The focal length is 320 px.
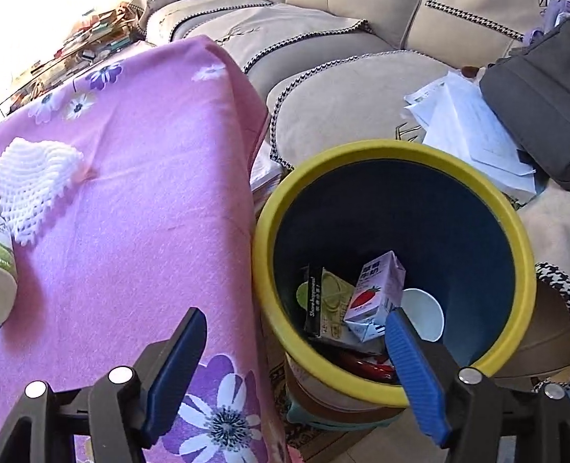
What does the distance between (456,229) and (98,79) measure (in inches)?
18.05

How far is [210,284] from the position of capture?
170mm

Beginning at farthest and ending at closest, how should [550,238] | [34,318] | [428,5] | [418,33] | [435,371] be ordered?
[418,33]
[428,5]
[550,238]
[34,318]
[435,371]

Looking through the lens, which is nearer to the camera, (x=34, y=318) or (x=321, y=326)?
(x=34, y=318)

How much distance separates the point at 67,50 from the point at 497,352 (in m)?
2.804

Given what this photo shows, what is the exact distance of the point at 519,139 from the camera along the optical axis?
0.412 metres

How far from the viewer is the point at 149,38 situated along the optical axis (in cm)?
150.8

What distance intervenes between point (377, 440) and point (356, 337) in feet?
1.802

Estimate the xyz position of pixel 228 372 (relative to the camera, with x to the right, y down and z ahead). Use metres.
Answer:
(-0.029, 0.069, 0.143)

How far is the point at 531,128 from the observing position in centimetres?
37.8

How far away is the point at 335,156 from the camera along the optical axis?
0.907 feet

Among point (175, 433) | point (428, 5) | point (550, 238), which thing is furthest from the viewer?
point (428, 5)

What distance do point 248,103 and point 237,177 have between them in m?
0.170

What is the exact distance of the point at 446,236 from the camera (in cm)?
30.8

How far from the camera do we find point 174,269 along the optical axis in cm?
17.7

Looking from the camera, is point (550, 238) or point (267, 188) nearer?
point (550, 238)

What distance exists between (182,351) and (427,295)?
34.4 cm

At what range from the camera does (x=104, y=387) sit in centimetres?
6.5

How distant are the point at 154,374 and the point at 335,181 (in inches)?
9.74

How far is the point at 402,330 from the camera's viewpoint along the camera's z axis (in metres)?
0.098

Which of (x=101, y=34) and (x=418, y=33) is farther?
(x=101, y=34)

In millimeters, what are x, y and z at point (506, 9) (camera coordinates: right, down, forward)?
(613, -628, 544)

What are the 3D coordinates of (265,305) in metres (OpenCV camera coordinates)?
(-0.013, 0.049, 0.206)
